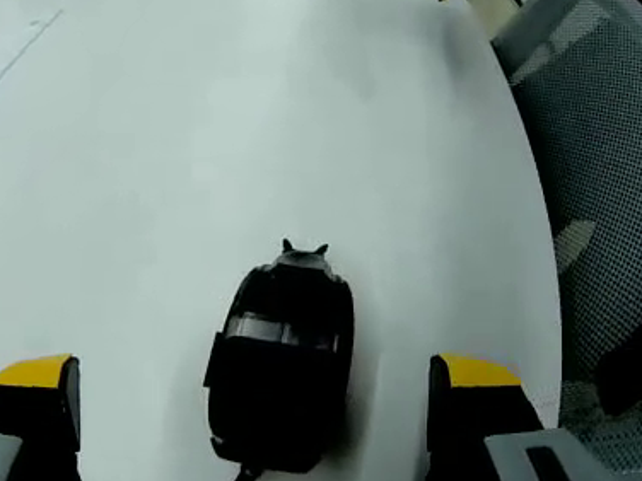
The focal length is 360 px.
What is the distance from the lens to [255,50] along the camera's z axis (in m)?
0.295

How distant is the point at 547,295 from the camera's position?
0.216 metres

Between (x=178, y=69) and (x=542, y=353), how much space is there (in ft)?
1.198

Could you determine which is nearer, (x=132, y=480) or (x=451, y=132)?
(x=132, y=480)

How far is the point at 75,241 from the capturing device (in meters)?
0.200

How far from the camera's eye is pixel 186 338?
0.603ft

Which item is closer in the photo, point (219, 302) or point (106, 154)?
point (219, 302)

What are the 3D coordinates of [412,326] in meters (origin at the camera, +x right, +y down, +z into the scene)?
(0.054, 0.050, 0.202)

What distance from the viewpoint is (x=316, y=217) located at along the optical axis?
224 mm

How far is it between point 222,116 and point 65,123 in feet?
0.478

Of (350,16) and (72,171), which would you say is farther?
(350,16)

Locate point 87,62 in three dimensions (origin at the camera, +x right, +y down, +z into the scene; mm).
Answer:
(-237, -181, 282)

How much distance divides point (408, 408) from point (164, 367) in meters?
0.134

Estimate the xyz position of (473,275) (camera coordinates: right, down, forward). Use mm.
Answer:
(99, 24, 218)

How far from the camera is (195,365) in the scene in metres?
0.178

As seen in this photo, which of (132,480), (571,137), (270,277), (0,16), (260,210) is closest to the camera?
(270,277)

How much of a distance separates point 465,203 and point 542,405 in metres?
0.150

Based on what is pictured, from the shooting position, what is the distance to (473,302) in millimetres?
211

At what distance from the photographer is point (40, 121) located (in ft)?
0.796

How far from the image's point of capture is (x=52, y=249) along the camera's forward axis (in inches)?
7.66

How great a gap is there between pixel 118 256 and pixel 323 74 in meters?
0.217

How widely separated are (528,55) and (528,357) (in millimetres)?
297

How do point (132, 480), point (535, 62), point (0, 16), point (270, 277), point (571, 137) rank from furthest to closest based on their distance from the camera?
point (0, 16) → point (535, 62) → point (571, 137) → point (132, 480) → point (270, 277)
